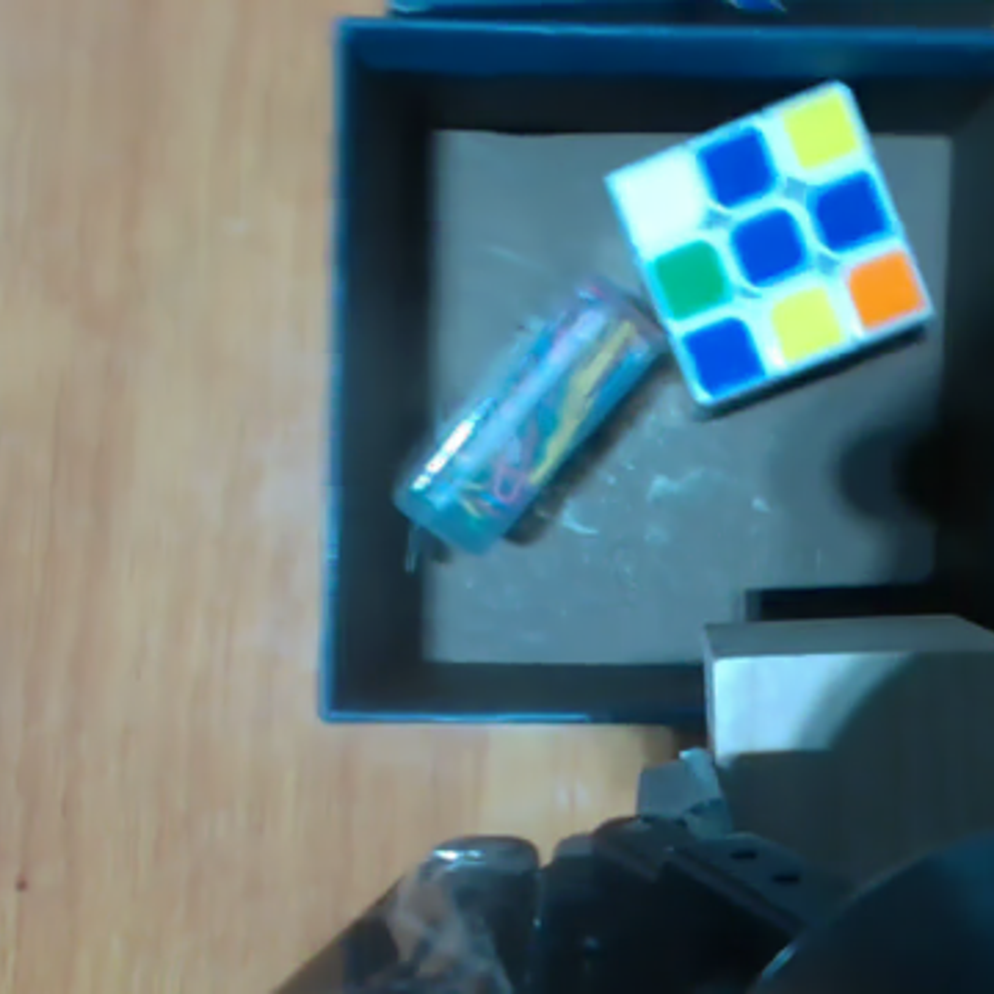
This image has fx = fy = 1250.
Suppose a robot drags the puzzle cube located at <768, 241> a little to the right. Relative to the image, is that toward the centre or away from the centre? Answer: away from the centre
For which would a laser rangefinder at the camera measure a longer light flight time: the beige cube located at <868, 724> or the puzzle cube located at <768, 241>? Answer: the puzzle cube
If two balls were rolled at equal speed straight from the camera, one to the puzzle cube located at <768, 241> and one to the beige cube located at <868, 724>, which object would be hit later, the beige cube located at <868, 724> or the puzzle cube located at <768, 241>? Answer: the puzzle cube
